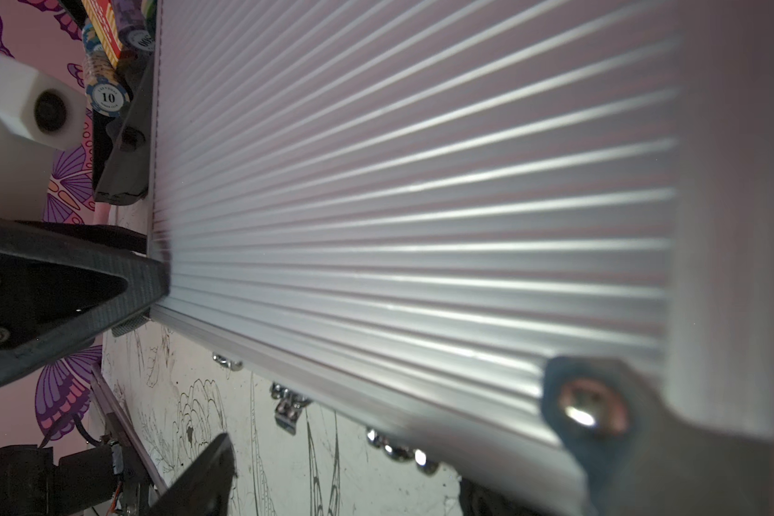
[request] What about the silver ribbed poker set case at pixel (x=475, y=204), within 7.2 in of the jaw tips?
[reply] yep
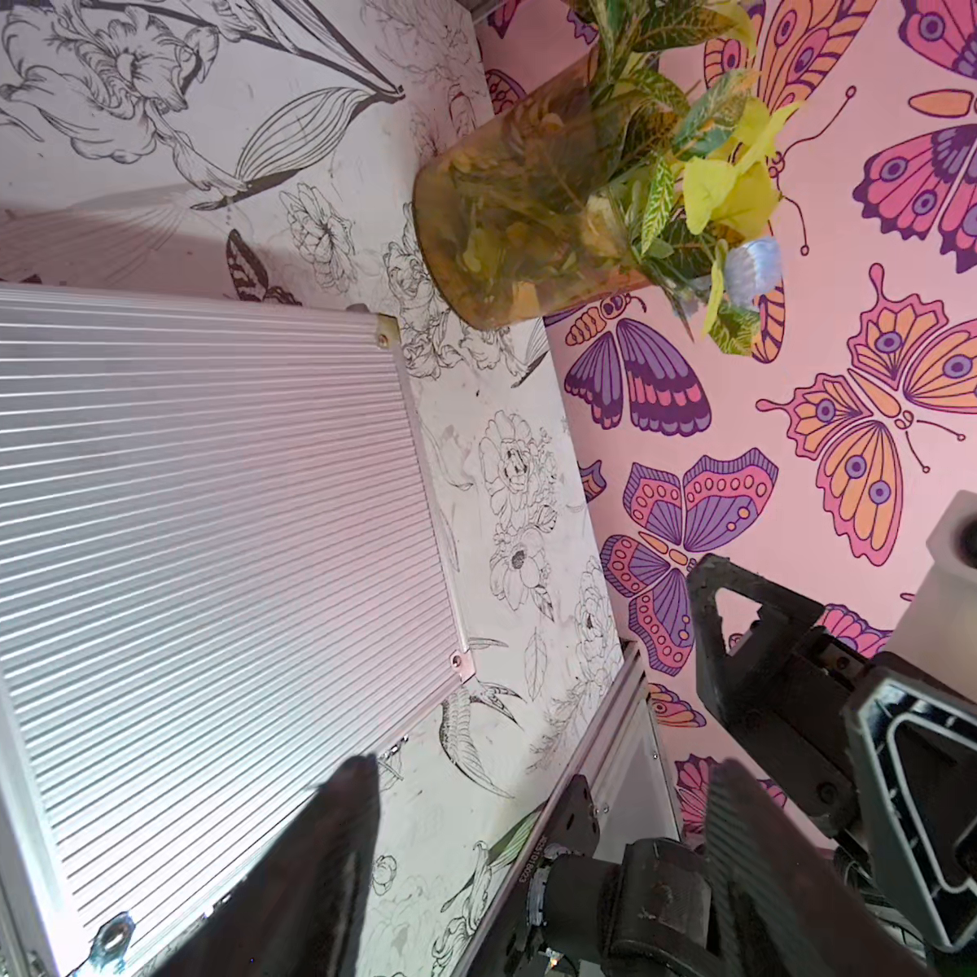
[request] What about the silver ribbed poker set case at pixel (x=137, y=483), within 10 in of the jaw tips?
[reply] yep
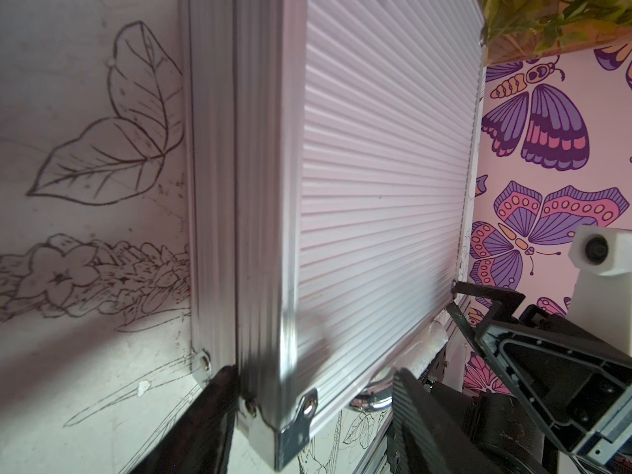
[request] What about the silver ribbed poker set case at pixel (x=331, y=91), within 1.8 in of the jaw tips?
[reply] nope
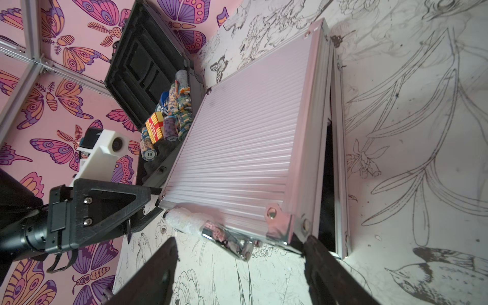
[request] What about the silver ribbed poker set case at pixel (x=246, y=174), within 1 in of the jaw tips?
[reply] nope
